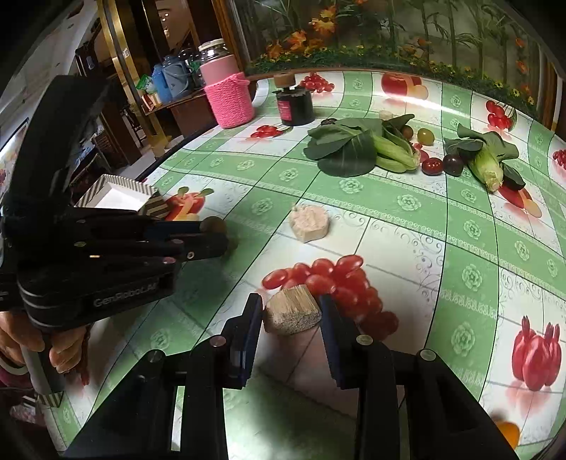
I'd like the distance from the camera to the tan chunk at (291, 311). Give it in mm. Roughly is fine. 100 mm
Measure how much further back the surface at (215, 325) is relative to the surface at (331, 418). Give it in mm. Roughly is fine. 48 mm
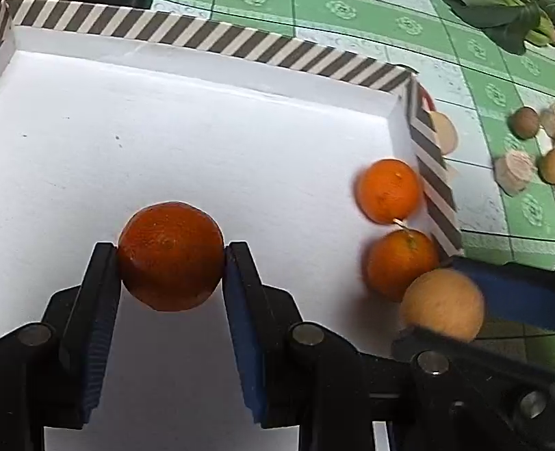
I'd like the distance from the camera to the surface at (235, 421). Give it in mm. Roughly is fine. 145 mm
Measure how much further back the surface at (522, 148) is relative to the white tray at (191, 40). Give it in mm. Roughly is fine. 74 mm
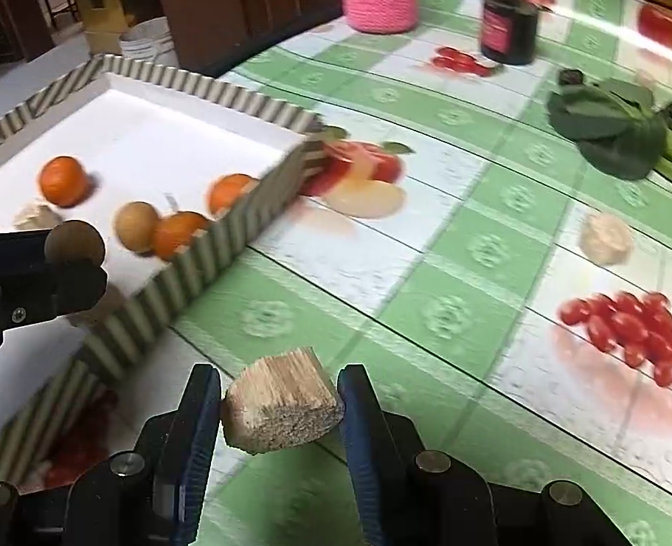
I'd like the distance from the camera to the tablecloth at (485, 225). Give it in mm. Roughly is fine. 236 mm
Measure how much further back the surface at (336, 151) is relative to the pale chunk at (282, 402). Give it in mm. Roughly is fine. 185 mm
